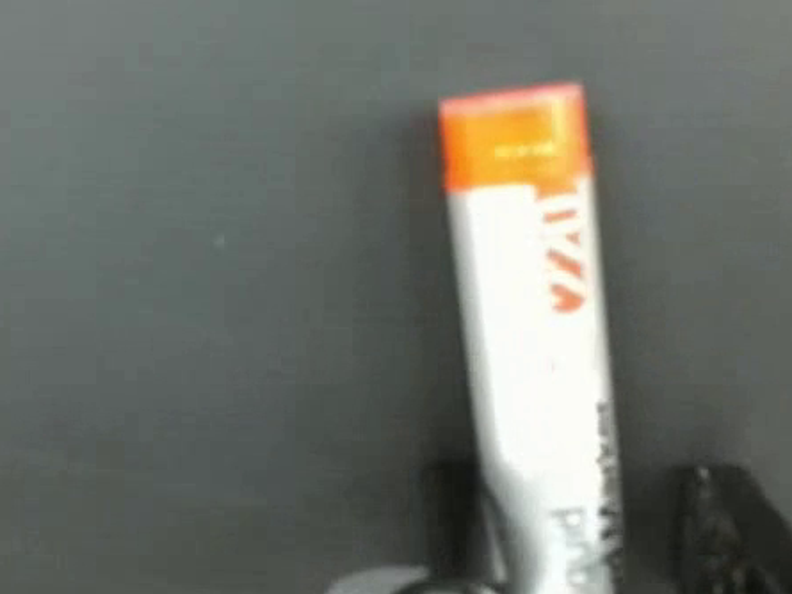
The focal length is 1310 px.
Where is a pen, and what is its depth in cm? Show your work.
Position in the image: (538, 345)
Endpoints: (481, 469), (617, 452)
Span in the image = √((617 - 481)² + (469 - 452)²) = 137 px
Physical span ≈ 1.6 cm
Depth = focal length × physical span / span in the image = 1310 × 1.6 / 137 = 15.3 cm
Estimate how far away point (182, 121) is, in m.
0.16
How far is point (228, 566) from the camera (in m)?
0.17
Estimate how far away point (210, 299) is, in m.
0.16
